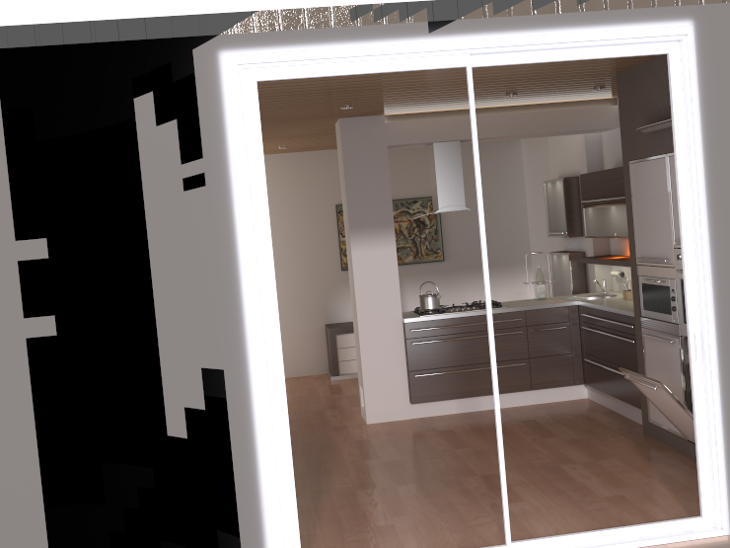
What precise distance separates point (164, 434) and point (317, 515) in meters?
1.60

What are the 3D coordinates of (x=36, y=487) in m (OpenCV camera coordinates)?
(-1.53, 0.99, 4.07)

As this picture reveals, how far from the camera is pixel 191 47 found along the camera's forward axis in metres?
4.07

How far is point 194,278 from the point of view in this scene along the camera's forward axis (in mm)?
4122

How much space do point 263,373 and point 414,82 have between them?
269cm

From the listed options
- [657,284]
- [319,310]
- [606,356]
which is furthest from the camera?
[319,310]

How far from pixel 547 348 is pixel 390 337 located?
143 cm

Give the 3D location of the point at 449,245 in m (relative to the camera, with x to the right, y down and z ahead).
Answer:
(1.04, -0.35, 10.78)

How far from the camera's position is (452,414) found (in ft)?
25.8

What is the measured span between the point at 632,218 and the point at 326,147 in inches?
182

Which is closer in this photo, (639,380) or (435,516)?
(435,516)

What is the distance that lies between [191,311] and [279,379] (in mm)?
530

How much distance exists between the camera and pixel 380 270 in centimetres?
771

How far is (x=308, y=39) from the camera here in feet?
13.6

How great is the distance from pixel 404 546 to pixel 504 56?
8.63 feet

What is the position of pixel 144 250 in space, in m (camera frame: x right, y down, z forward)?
(-1.03, -0.11, 4.09)

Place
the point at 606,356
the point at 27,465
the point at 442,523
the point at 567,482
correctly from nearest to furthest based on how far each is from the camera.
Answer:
the point at 27,465 → the point at 442,523 → the point at 567,482 → the point at 606,356

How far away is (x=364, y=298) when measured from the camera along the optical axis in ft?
25.3

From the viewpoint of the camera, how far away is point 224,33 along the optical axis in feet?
13.4

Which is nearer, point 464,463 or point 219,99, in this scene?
point 219,99

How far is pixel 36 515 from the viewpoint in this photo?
4.08m

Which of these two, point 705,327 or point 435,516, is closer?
point 705,327

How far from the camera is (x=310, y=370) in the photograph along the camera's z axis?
1063 cm
